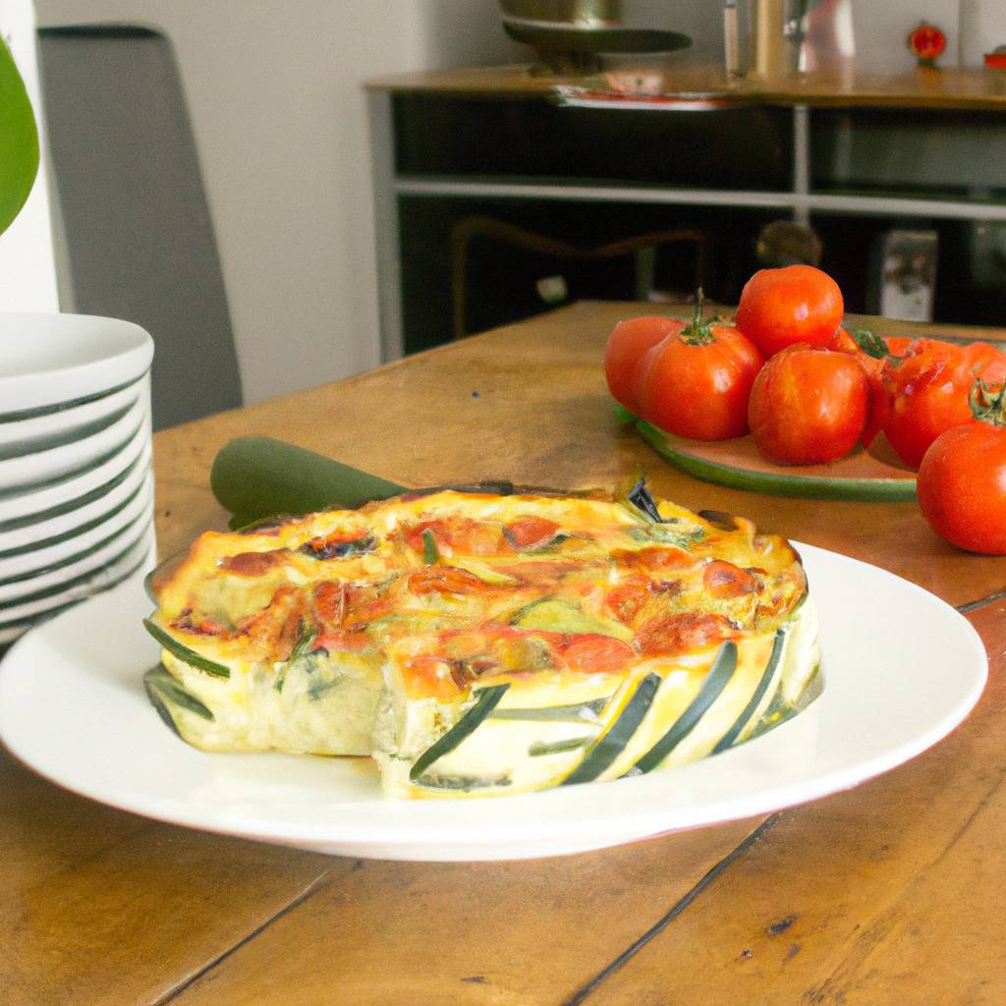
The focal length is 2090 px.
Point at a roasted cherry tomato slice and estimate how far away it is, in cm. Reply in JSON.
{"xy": [596, 654], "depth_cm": 75.0}
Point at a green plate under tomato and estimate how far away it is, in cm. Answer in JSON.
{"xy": [783, 477], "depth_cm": 115.7}
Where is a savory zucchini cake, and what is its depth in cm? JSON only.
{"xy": [488, 639], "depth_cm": 76.1}
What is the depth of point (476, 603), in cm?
78.9
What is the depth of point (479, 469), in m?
1.23
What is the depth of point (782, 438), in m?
1.17
